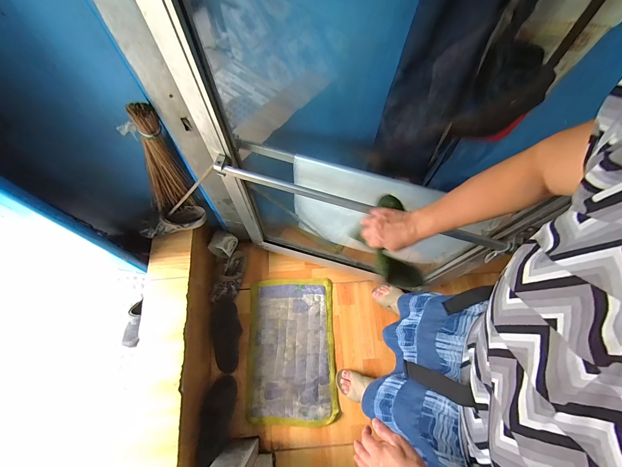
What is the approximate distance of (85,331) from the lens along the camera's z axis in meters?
1.171

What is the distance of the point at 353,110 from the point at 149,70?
0.531 m

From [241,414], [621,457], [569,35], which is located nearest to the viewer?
[621,457]

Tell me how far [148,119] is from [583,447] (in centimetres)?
79.5

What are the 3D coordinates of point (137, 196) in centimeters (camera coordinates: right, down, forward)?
(-65.8, -14.1, 106.9)

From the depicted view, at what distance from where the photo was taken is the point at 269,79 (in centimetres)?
187.8

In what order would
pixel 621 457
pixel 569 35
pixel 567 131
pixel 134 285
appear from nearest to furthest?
pixel 621 457 < pixel 567 131 < pixel 569 35 < pixel 134 285

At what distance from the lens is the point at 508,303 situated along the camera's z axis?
0.276 metres

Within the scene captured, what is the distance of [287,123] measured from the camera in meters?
1.108

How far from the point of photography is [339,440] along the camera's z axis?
1.074 m

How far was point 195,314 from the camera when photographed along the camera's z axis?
1.068 meters

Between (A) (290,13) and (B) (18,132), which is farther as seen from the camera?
(A) (290,13)

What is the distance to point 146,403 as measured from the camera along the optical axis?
872 mm

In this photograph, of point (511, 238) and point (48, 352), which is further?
point (48, 352)

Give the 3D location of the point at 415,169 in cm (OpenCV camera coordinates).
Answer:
(29.0, -17.7, 78.3)

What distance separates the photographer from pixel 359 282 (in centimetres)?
133.5

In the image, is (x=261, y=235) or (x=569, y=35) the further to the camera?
(x=261, y=235)

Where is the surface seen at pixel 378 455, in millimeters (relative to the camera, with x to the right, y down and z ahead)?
(106, 350, 444)

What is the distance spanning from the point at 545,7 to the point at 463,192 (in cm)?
43.2

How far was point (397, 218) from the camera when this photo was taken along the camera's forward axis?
20.99 inches

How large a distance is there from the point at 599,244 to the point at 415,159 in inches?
23.21

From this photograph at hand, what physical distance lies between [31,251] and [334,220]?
1.518m

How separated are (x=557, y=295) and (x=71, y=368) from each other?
144.9 centimetres
